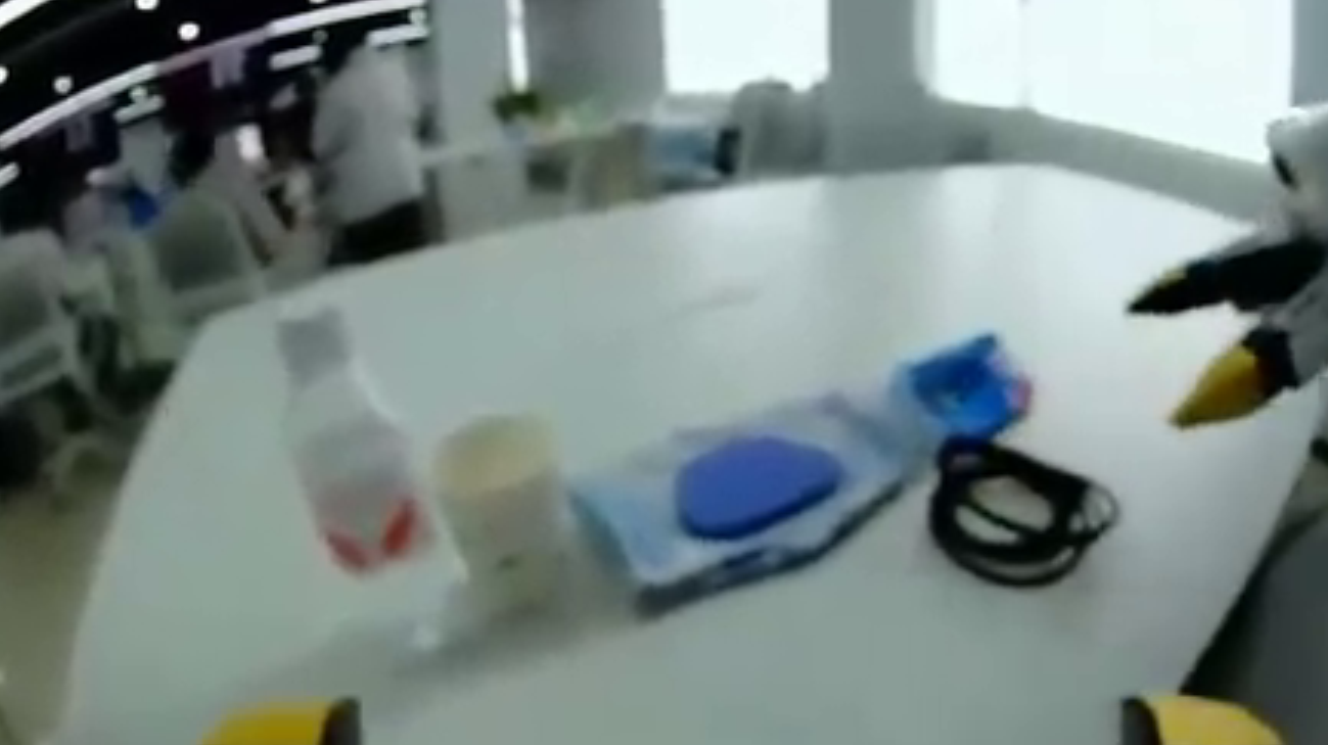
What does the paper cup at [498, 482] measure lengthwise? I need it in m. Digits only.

0.10

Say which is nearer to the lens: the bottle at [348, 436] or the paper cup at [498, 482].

bottle

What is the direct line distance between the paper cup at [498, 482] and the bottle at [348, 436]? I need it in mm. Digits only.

79

